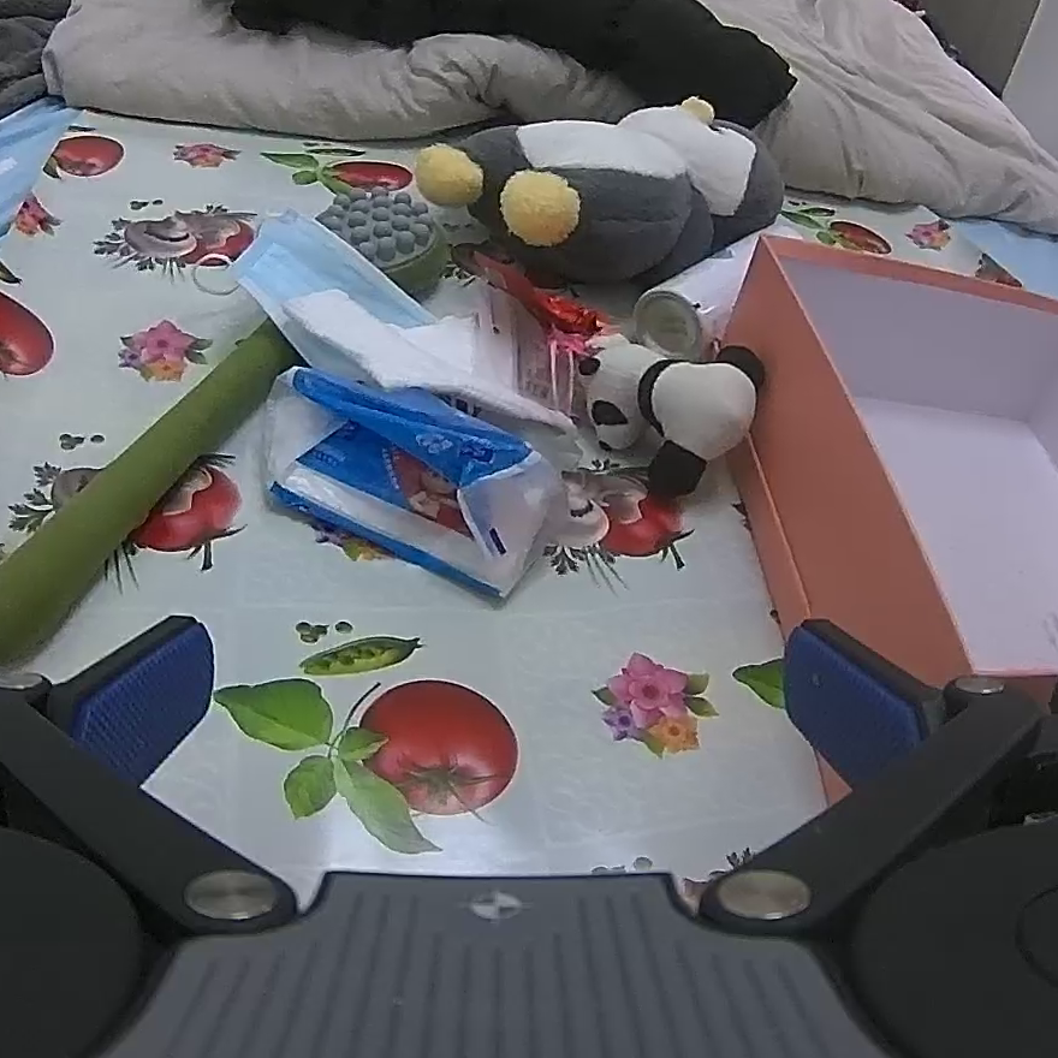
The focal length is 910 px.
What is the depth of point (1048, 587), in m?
0.532
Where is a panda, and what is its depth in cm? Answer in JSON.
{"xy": [639, 393], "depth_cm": 54.8}
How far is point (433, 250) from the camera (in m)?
0.645
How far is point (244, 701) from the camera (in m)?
0.386
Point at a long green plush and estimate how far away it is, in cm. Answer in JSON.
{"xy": [31, 594], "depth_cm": 37.2}
